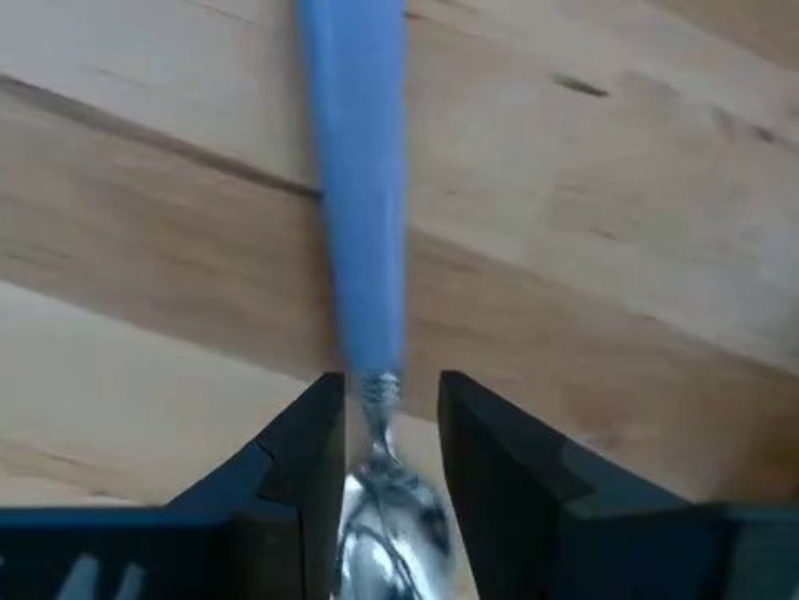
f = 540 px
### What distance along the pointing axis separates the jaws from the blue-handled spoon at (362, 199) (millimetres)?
Approx. 23 millimetres.

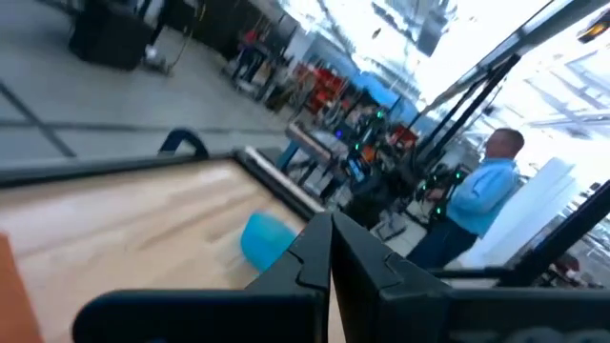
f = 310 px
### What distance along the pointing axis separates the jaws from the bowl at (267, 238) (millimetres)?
Approx. 364 millimetres.

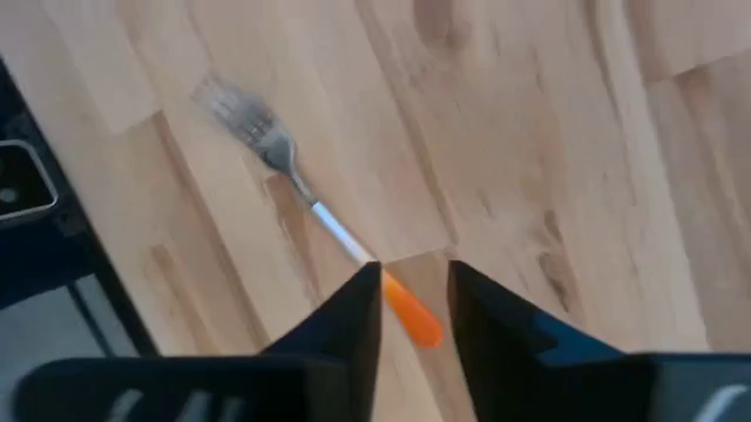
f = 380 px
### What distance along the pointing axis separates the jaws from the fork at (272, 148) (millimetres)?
Approx. 113 millimetres.

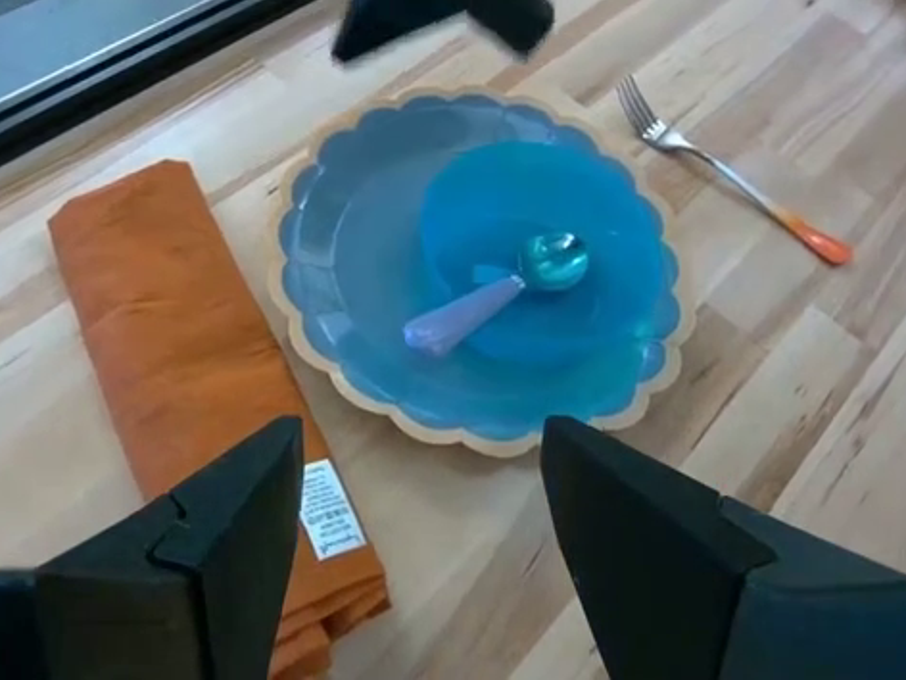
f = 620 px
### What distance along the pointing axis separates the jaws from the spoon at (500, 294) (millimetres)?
Approx. 222 millimetres.

